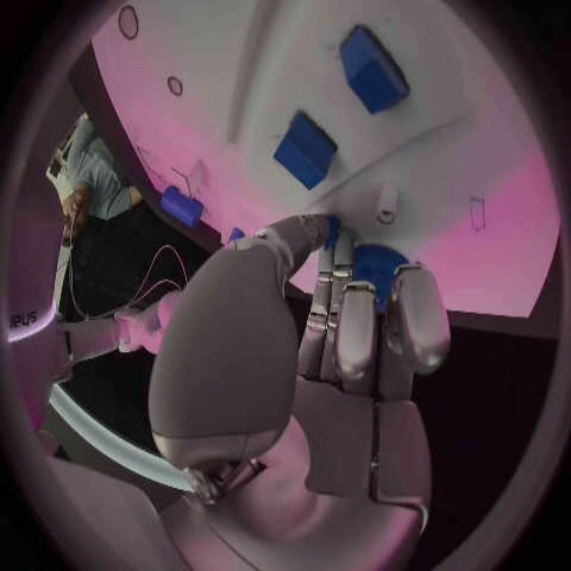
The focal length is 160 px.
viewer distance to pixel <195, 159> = 0.115 m.
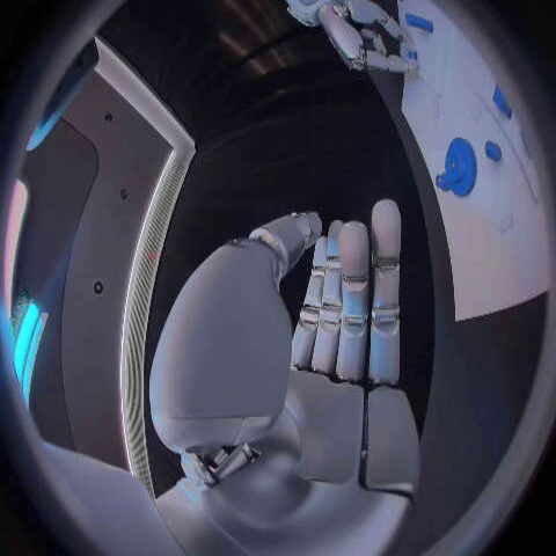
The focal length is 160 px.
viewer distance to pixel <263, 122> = 0.894 m.
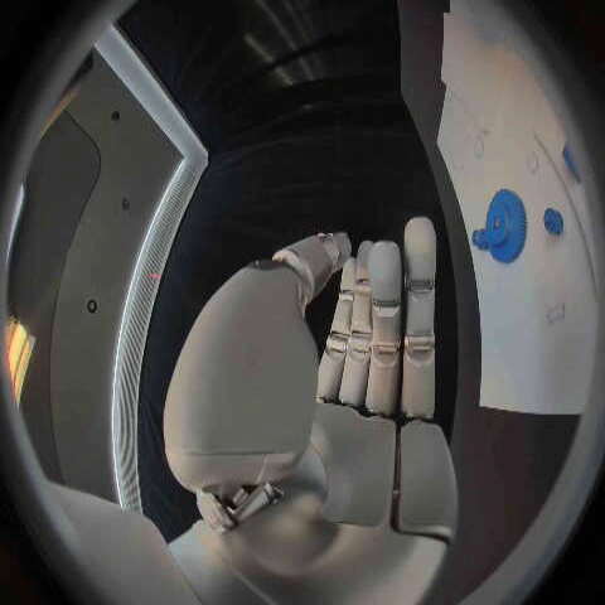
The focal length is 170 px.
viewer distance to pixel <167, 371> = 0.851 m.
